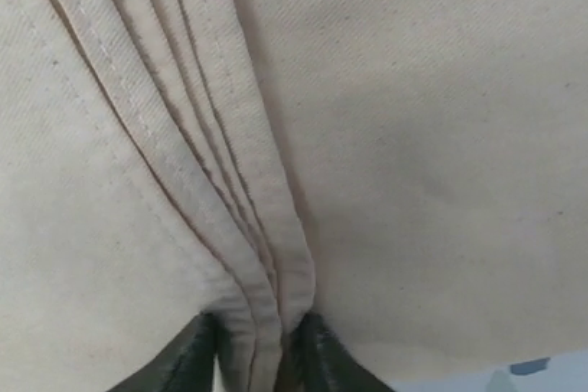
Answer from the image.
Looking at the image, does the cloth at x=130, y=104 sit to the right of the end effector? No
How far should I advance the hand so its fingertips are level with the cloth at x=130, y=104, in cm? 1.9 cm
